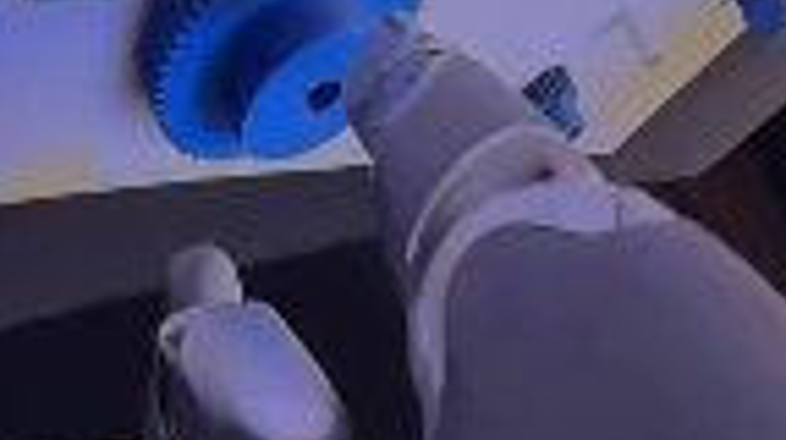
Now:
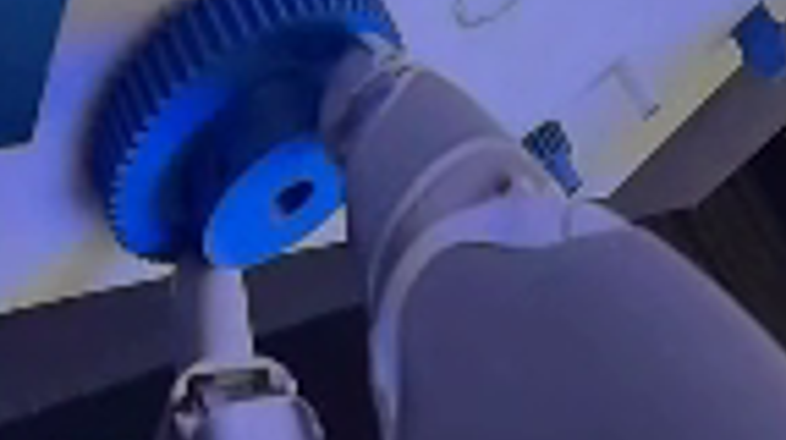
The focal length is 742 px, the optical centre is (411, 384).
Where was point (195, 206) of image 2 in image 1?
[235, 97]
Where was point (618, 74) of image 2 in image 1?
[623, 23]
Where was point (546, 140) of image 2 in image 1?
[552, 82]
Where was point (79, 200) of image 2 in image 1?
[128, 86]
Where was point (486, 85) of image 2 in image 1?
[500, 18]
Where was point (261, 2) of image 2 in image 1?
out of view
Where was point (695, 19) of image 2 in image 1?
out of view
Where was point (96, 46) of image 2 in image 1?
out of view
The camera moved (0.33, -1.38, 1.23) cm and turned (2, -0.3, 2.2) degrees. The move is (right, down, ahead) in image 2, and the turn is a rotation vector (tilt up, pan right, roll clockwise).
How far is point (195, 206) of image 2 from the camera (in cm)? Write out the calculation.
Same point in image 1: (235, 97)
Lens distortion: too large to triangulate
Depth ≈ 12.8 cm
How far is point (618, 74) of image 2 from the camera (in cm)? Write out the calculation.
Same point in image 1: (623, 23)
Lens distortion: too large to triangulate
Depth ≈ 26.0 cm
